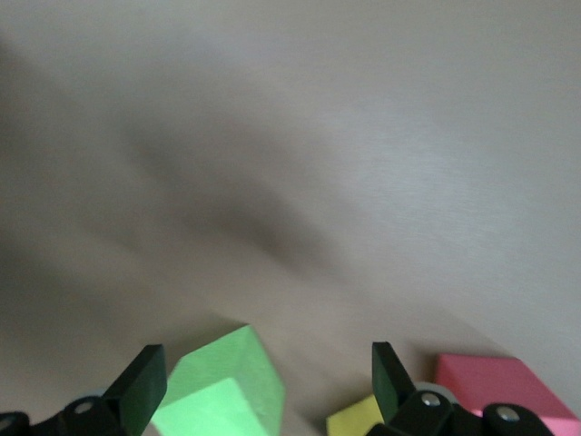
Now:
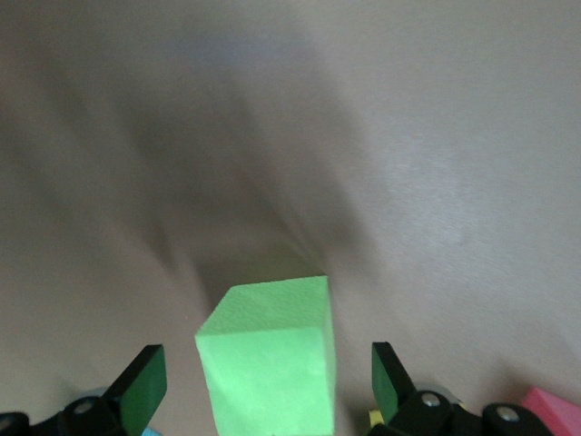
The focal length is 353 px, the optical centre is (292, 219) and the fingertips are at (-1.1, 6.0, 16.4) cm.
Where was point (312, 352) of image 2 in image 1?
[234, 397]
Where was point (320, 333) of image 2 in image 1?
[234, 381]
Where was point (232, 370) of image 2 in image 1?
[183, 429]
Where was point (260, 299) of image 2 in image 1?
[199, 363]
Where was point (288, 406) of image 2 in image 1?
out of view
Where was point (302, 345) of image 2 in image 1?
[225, 394]
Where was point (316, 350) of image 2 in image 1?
[236, 394]
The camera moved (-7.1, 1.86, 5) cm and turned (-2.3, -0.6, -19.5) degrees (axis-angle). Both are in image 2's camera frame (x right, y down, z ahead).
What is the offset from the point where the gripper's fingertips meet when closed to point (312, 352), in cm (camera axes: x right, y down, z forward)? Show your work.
Same point in image 1: (234, 397)
Lens distortion: small
Without the rotation = (234, 397) rotated by (2.3, 0.6, 19.5) degrees = (186, 351)
Parallax in x = 186 - 312 = -126 px
Pixels from centre = 186 - 292 = -106 px
Depth = (focal length * move right - pixels from centre * move ahead) / parallax = (353 * (-7.1) - (-106) * 5) / (-126) = (-2506.3 - (-530)) / (-126) = -1976.3 / (-126) = 15.7 cm
Right of the camera = (x - centre x) * depth / focal length = (312 - 292) * 15.7 / 353 = 0.9 cm
Down from the camera = (y - centre y) * depth / focal length = (352 - 219) * 15.7 / 353 = 5.9 cm
Offset = (right, down, depth) - fingertips = (0.9, 5.9, 15.7) - (-1.1, 6.0, 16.4) = (2.0, -0.1, -0.7) cm
Is that point where the fingertips would close? yes
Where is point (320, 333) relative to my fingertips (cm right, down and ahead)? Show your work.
Same point in image 1: (234, 381)
Lens distortion: small
Without the rotation = (234, 381) rotated by (2.3, 0.6, 19.5) degrees = (191, 337)
Parallax in x = 191 - 320 = -129 px
Pixels from centre = 191 - 292 = -101 px
Depth = (focal length * move right - pixels from centre * move ahead) / parallax = (353 * (-7.1) - (-101) * 5) / (-129) = (-2506.3 - (-505)) / (-129) = -2001.3 / (-129) = 15.5 cm
Right of the camera = (x - centre x) * depth / focal length = (320 - 292) * 15.5 / 353 = 1.2 cm
Down from the camera = (y - centre y) * depth / focal length = (333 - 219) * 15.5 / 353 = 5.0 cm
Offset = (right, down, depth) - fingertips = (1.2, 5.0, 15.5) - (-1.1, 6.0, 16.4) = (2.3, -1.0, -0.9) cm
Is that point where the fingertips would close? maybe
